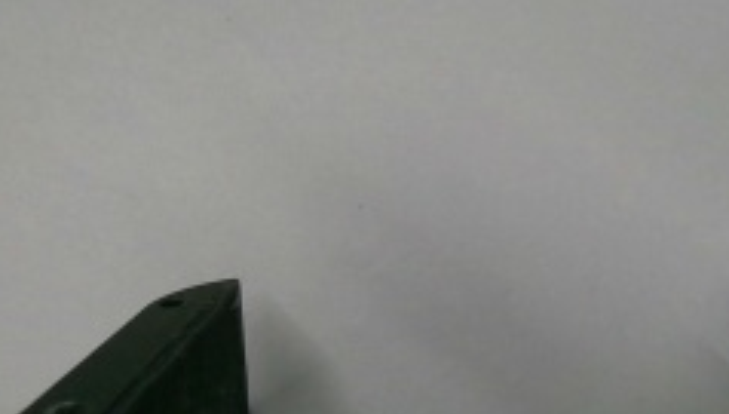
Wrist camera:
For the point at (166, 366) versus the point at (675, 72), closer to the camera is the point at (166, 366).
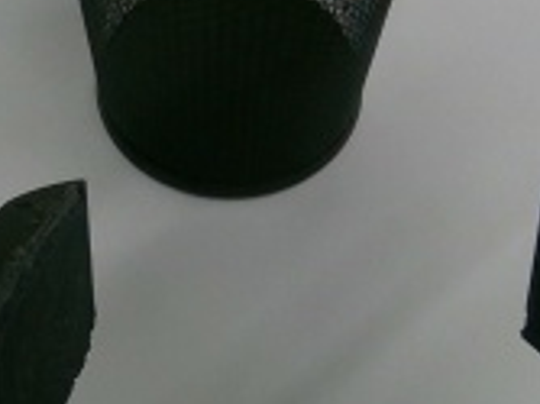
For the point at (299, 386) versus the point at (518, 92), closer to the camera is the point at (299, 386).
